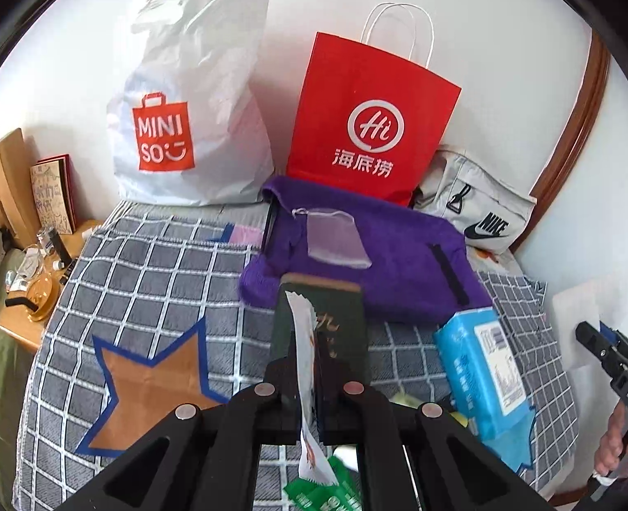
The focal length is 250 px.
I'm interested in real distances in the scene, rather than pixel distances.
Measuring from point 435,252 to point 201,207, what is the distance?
1.284 feet

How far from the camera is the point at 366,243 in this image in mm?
372

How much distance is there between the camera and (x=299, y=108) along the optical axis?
31.2 cm

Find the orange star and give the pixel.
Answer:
(146,384)

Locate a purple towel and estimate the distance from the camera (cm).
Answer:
(396, 253), 37.8 cm

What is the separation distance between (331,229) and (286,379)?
0.995 feet

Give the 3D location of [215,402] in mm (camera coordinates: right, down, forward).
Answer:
(-86, 127, 181)

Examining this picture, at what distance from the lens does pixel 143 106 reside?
0.656 ft

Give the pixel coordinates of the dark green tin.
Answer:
(320, 318)

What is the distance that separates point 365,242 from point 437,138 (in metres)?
0.210

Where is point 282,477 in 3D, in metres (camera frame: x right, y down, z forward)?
(-0.025, 0.183, 0.148)

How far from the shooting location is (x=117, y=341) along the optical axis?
0.601 ft

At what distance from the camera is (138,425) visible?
0.141 meters

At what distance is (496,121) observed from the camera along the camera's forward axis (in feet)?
1.342

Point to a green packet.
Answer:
(326, 495)

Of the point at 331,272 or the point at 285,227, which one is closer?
the point at 331,272

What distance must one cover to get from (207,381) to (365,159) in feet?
1.182

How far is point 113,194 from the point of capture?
0.466 m

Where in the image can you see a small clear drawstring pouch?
(337, 240)

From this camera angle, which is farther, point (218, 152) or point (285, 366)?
point (218, 152)

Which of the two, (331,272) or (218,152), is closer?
(218,152)

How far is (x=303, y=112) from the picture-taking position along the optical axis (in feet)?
1.035
